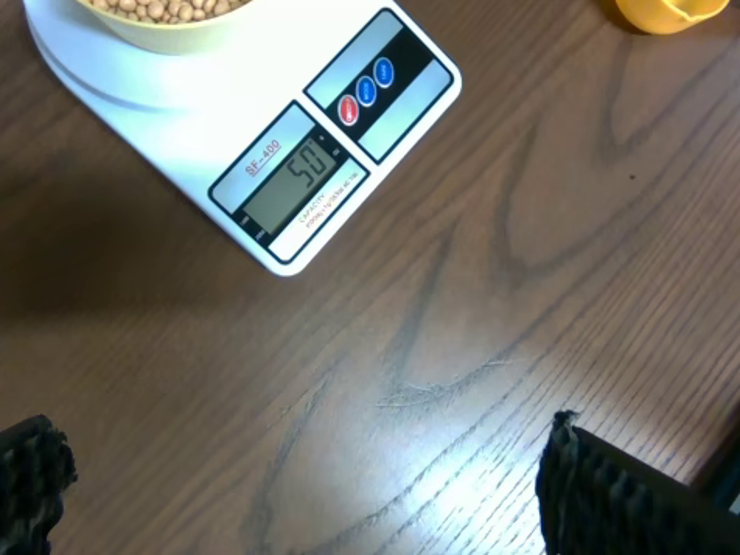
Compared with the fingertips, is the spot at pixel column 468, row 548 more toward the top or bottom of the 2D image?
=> bottom
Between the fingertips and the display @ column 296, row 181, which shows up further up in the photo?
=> the display @ column 296, row 181
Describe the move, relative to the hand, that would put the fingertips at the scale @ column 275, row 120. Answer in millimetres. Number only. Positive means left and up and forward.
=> (17, 30, 197)
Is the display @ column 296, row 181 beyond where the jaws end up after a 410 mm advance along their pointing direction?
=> no
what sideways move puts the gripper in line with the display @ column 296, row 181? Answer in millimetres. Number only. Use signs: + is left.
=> 6
